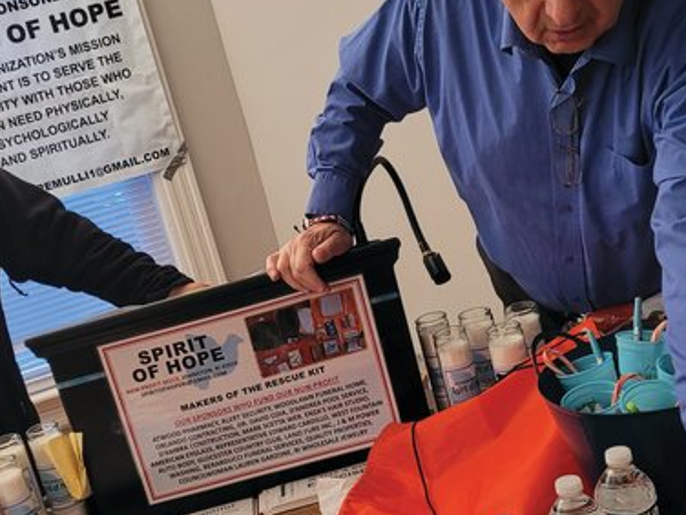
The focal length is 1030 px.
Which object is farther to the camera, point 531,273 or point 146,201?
point 146,201

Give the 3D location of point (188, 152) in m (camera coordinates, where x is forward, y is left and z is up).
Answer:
(3.33, 0.49, 0.33)

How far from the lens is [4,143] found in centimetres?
304

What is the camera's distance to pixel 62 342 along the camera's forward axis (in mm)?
1641

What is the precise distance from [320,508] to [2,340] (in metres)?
1.13

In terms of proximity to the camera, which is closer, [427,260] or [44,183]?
[427,260]

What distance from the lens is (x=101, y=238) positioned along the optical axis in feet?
8.32

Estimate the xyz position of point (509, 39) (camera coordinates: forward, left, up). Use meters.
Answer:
(1.59, -0.25, 0.33)

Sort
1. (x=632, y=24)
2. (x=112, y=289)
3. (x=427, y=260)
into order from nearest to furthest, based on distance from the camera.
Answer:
(x=632, y=24) → (x=427, y=260) → (x=112, y=289)

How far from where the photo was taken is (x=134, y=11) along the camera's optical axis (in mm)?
3189

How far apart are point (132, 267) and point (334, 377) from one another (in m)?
0.99

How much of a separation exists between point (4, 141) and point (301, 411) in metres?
1.74

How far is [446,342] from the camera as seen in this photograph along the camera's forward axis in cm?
161

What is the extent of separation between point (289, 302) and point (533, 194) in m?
0.44

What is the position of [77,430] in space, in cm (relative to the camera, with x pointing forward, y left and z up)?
(169, 44, -28)

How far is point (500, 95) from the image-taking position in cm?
169

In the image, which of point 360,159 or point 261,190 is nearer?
point 360,159

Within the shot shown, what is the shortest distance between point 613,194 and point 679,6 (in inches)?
12.0

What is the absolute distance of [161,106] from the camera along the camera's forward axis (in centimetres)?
325

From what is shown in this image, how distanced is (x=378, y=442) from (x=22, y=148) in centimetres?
192

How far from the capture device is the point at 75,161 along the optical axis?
10.3 feet

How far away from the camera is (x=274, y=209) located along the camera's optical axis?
3.47m

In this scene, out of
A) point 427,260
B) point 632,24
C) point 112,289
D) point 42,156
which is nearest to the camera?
point 632,24
